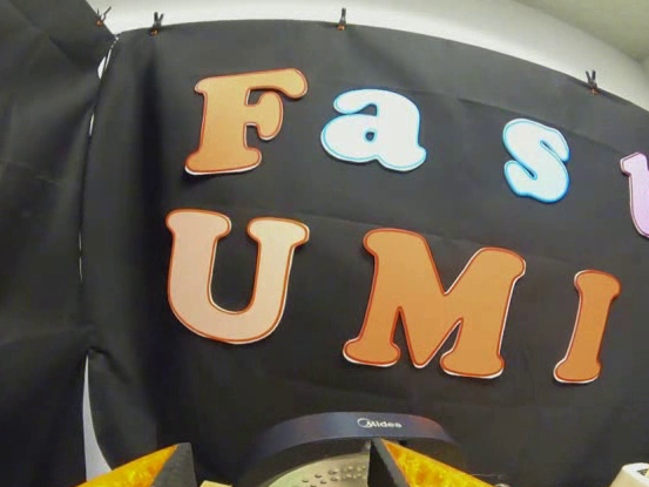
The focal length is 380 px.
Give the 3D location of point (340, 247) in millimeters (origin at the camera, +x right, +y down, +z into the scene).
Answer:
(34, 8, 768)

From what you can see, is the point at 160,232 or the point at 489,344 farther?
the point at 160,232

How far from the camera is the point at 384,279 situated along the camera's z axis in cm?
75.3

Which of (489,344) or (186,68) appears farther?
(186,68)

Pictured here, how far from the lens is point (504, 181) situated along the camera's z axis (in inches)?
30.34

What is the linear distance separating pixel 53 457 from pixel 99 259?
579mm

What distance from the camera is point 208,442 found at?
29.97 inches

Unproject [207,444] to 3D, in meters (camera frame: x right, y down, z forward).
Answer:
(-0.277, 0.554, 0.760)

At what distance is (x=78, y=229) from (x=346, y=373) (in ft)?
2.468

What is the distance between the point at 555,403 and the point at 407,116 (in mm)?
816

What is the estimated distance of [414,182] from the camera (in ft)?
2.595

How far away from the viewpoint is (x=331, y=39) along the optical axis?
871 millimetres

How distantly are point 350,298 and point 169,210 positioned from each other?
0.471 meters

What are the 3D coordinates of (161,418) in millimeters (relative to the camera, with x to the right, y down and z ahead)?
(-427, 524, 827)

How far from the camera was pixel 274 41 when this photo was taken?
2.868 ft

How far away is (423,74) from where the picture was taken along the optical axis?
835mm

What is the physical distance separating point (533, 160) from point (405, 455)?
857 millimetres

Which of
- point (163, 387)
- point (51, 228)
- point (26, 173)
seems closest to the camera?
point (26, 173)

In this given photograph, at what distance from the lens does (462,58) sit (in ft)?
2.732

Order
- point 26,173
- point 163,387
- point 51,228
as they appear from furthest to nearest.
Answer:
point 163,387 → point 51,228 → point 26,173

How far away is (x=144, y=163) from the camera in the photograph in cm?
86.1

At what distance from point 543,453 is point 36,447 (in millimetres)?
1183

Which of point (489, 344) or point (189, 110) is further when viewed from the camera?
point (189, 110)
